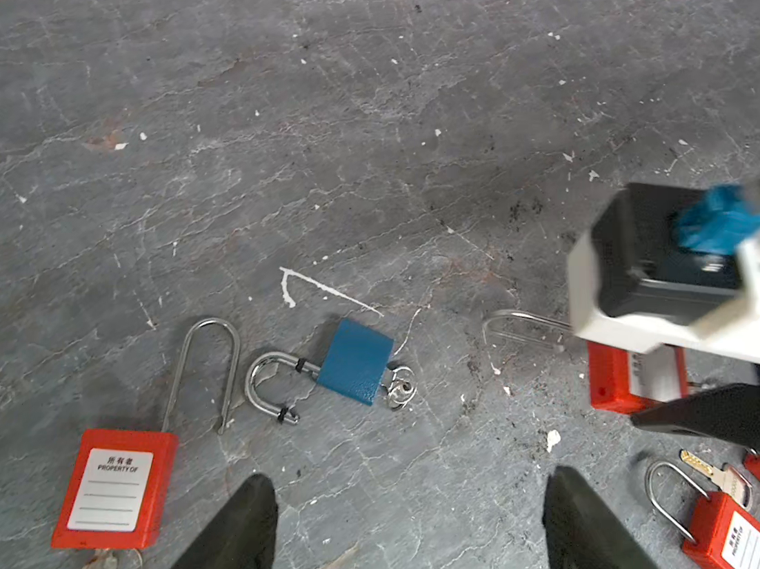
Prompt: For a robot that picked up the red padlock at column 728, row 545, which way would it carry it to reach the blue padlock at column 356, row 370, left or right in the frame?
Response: left

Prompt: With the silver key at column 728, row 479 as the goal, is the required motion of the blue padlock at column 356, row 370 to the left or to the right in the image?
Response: right

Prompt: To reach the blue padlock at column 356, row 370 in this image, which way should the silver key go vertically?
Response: up

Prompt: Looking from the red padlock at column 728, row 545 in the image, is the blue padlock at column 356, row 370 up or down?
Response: up

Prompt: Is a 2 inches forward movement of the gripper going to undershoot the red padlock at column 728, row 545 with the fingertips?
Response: yes

